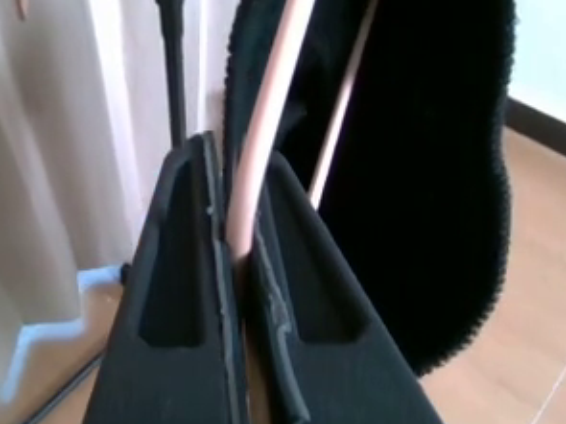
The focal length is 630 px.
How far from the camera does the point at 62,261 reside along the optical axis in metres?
1.166

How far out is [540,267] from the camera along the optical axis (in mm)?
1453

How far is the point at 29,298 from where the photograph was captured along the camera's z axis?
1.163 metres

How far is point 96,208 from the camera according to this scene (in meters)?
1.172

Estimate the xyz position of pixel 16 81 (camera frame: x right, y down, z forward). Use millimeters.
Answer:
(-403, -198, 890)

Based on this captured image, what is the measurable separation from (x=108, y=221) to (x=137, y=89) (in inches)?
11.21

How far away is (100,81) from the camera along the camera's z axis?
0.921 metres

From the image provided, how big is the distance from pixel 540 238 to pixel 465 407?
46.5 centimetres

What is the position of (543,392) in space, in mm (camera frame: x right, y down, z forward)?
(474, 334, 1272)

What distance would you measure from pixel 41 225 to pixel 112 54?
328 millimetres

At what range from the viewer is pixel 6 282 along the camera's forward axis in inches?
43.35

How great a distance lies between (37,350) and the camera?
49.24 inches

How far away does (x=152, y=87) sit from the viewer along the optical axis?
1112 mm

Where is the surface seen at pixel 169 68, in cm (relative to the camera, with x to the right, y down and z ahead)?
(-13.6, -17.2, 73.1)

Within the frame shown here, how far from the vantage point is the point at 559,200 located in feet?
5.203
